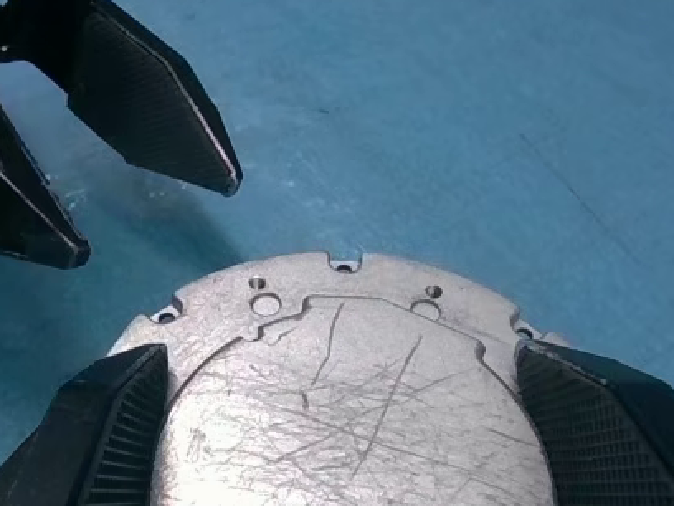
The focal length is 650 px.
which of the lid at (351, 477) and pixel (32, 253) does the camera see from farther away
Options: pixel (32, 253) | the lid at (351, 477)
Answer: pixel (32, 253)
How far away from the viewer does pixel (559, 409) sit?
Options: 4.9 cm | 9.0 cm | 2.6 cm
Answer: 9.0 cm
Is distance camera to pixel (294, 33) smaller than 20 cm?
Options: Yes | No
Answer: No
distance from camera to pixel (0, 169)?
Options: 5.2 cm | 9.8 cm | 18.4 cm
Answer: 9.8 cm
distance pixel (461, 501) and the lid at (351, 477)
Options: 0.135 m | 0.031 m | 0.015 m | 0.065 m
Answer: 0.015 m
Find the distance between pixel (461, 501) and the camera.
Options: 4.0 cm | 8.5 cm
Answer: 8.5 cm
